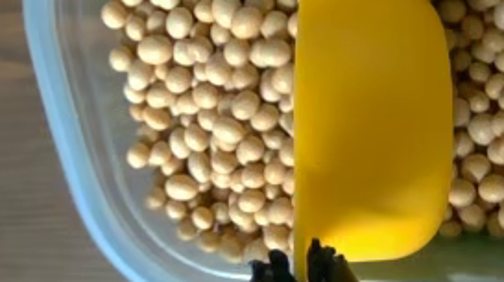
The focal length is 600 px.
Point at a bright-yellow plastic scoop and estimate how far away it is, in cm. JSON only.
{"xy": [373, 98], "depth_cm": 10.9}
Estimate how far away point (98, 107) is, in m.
0.152
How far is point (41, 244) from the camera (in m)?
0.263
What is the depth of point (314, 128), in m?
0.107
